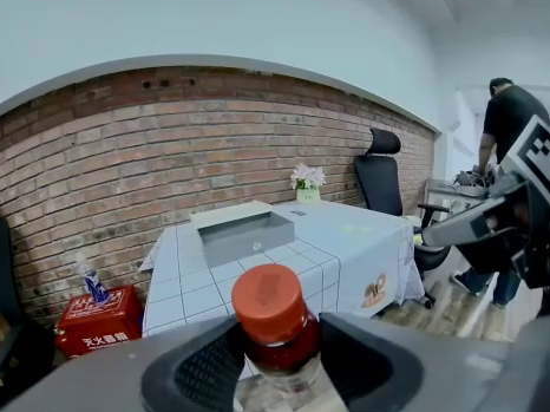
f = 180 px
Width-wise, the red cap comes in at 1.0 in.
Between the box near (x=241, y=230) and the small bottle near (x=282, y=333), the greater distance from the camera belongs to the box.
